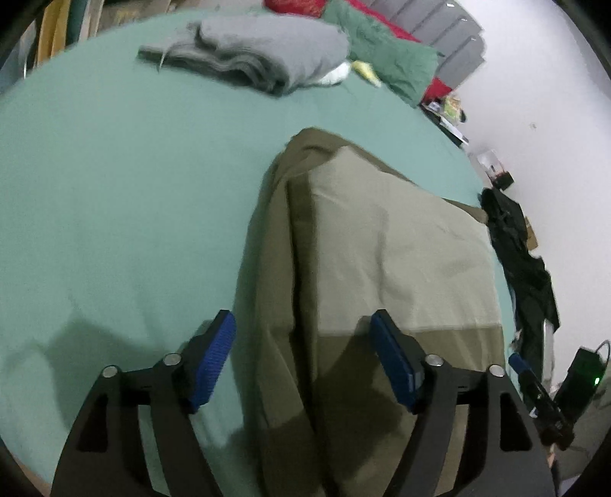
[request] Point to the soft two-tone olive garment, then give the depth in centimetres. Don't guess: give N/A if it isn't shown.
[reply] (382, 268), 13.7 cm
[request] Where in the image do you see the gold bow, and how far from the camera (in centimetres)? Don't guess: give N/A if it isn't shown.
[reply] N/A
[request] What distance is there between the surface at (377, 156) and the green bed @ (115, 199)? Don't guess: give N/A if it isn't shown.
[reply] about 35.7 cm
